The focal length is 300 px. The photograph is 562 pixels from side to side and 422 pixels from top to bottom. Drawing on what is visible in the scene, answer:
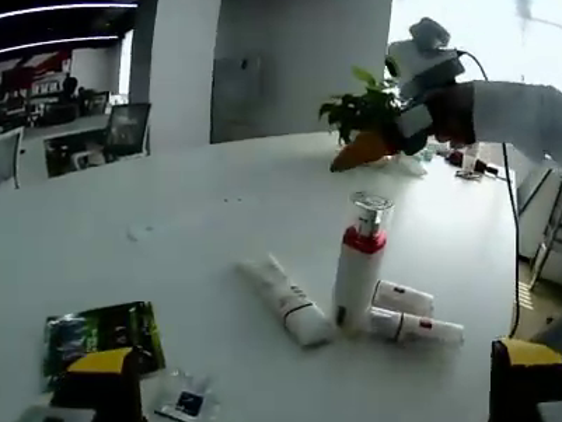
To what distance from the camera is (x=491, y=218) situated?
673 mm

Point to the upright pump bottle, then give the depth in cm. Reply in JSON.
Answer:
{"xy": [355, 275], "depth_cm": 28.6}

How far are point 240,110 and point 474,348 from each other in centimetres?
359.2

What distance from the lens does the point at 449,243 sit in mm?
531

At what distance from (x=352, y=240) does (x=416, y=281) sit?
0.701 feet

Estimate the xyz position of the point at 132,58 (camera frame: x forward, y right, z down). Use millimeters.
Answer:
(2673, -1706, -1672)

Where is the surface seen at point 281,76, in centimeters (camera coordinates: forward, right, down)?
(311.0, -3.0, -152.1)

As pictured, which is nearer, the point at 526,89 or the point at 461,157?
the point at 526,89

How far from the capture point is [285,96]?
3.142 m

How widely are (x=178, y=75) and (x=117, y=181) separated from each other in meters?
2.375

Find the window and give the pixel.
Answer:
(494, 30)

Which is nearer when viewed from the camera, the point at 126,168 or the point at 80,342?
the point at 80,342

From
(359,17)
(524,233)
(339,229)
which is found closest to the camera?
(339,229)

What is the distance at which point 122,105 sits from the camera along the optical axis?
196.3 centimetres

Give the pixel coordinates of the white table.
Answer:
(31, 254)

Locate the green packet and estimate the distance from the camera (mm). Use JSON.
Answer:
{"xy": [108, 332], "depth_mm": 287}

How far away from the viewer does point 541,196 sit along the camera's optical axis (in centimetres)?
155.4

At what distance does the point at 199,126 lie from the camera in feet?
10.189

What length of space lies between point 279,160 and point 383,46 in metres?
2.025

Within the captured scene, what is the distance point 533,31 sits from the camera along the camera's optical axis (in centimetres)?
134.6

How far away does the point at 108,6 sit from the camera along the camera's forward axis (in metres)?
3.656
